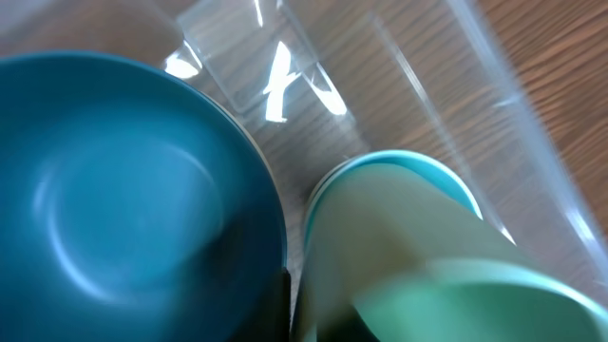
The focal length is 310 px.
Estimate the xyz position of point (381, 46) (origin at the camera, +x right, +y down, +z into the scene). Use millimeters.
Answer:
(58, -96, 233)

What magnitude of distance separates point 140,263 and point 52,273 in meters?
0.05

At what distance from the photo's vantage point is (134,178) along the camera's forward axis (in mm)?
192

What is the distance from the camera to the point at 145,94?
0.540 ft

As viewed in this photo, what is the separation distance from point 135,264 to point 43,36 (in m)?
0.17

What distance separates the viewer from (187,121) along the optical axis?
0.18 m

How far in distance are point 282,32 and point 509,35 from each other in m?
0.18

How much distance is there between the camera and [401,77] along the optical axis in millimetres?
237

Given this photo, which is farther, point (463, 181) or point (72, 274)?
point (463, 181)

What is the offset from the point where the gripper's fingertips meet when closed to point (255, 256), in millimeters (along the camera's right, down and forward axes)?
(-29, 17, 88)

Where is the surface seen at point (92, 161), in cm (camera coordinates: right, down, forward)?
(-12.9, -0.6, 18.6)

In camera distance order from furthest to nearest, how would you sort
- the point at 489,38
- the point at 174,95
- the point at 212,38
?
the point at 489,38 > the point at 212,38 > the point at 174,95

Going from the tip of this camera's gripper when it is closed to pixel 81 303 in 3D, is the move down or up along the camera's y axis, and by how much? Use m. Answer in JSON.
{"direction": "down", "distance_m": 0.045}

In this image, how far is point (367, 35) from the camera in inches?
9.12

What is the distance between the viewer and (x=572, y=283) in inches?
10.53

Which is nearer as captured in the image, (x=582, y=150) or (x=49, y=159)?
(x=49, y=159)

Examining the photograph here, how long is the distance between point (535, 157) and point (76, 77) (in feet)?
1.05

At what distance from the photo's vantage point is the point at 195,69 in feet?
0.72

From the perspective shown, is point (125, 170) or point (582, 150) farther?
point (582, 150)

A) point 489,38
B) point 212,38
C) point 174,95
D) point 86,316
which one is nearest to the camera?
point 174,95

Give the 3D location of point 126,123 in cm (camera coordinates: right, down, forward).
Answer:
(-10.5, -2.8, 18.1)

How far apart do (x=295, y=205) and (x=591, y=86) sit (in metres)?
0.26

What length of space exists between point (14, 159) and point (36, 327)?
9.0 centimetres

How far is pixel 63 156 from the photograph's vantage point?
0.583ft

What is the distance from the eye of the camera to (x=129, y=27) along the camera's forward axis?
0.21 m

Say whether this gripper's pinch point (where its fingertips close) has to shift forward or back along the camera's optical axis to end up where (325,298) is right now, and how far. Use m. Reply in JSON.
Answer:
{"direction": "back", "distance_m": 0.022}

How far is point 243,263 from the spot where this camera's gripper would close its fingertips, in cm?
10.3
